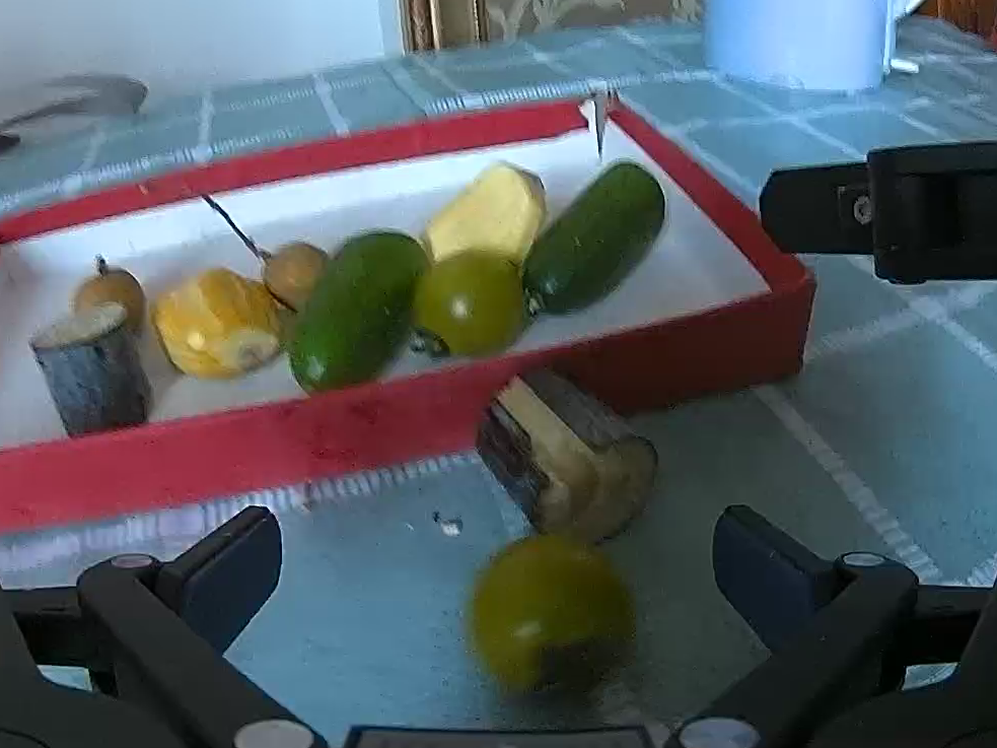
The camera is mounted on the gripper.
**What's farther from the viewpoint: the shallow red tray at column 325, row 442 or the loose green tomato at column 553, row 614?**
shallow red tray

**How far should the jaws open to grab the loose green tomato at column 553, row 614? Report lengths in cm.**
3.4

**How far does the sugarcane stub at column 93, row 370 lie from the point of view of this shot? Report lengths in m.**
0.212

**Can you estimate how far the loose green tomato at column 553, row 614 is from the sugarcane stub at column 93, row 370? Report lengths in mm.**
161

